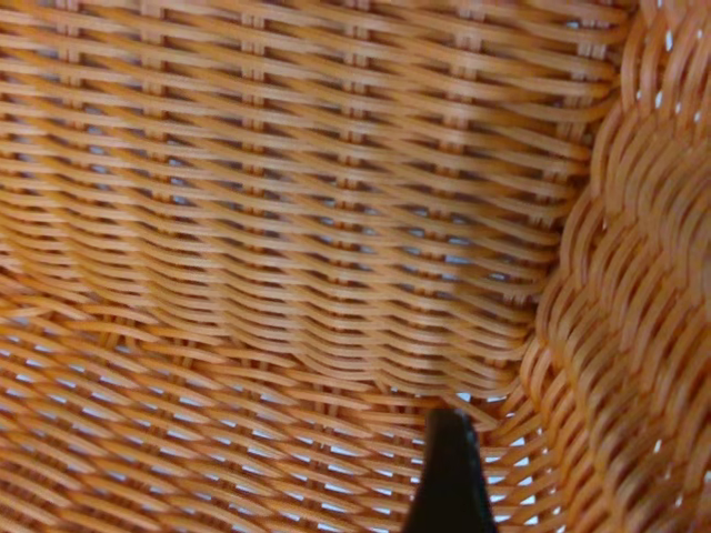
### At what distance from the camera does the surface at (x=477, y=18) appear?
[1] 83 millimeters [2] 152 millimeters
[2] 152 millimeters

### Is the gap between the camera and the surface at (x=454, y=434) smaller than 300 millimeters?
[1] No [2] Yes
[2] Yes

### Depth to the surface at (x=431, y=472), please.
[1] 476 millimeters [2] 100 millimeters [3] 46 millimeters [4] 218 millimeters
[2] 100 millimeters

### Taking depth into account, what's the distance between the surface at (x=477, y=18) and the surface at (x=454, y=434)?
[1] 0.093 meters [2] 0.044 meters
[1] 0.093 meters

